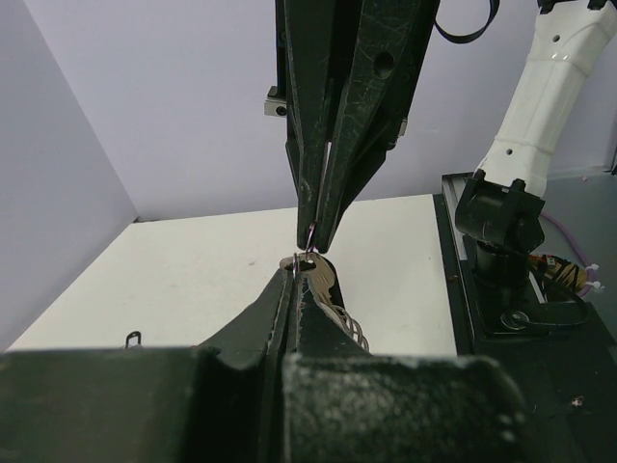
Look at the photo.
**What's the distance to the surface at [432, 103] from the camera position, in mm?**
682 millimetres

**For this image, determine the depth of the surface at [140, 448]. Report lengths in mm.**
29 millimetres

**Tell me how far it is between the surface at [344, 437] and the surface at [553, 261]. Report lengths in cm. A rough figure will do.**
59 centimetres

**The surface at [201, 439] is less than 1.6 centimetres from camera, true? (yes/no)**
no

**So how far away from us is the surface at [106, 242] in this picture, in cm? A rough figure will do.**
86 centimetres

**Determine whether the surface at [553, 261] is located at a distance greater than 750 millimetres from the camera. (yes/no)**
no

